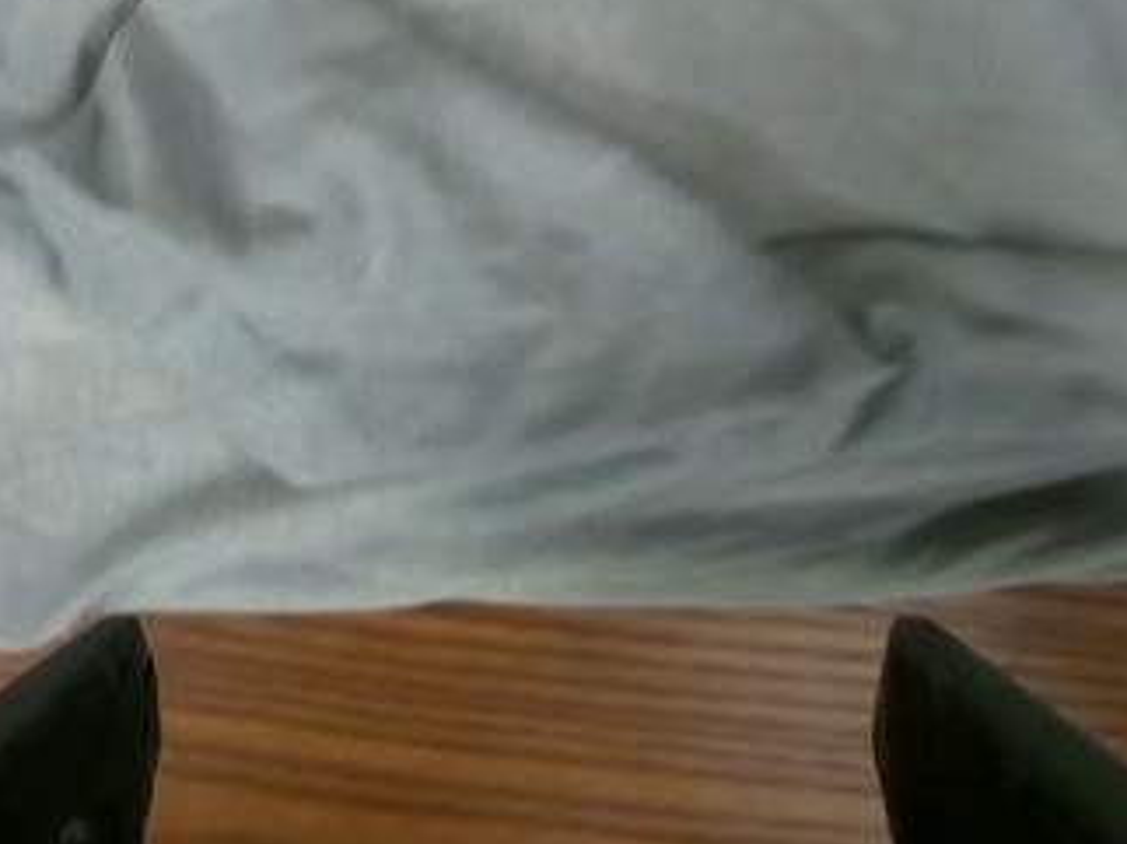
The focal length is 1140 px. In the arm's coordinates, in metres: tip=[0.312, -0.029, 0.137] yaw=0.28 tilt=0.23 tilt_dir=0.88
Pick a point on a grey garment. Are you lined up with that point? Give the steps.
Grey garment: at (824, 141)
Going straight down, the gripper lands at: (387, 202)
Gap right in the image ≈ 0.096 m
Gap up in the image ≈ 0.009 m
Image right, in the arm's axes = (cos(yaw), sin(yaw)) = (cos(0.28), sin(0.28)) = (0.961, 0.276)
Image up, in the arm's axes = (-sin(yaw), cos(yaw)) = (-0.276, 0.961)
Move = gap right · image right + gap up · image up = 0.096 · (0.961, 0.276) + 0.009 · (-0.276, 0.961) = (0.090, 0.035) m
Goal = tip + move = (0.312, -0.029) + (0.090, 0.035) = (0.402, 0.006) m
Distance to move = √(0.090² + 0.035²) = 0.097 m
Lined up (within 0.02 m)? 0.097 ≥ 0.02, so no
